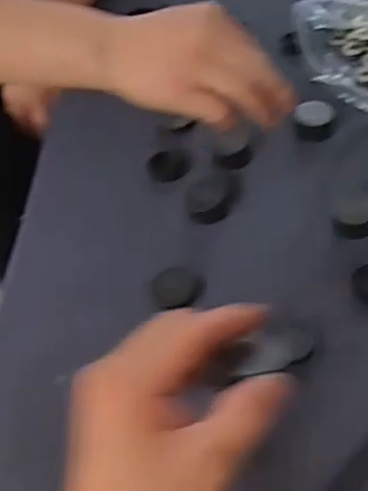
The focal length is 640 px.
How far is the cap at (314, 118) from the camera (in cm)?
53.8
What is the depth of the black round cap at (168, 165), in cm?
52.6
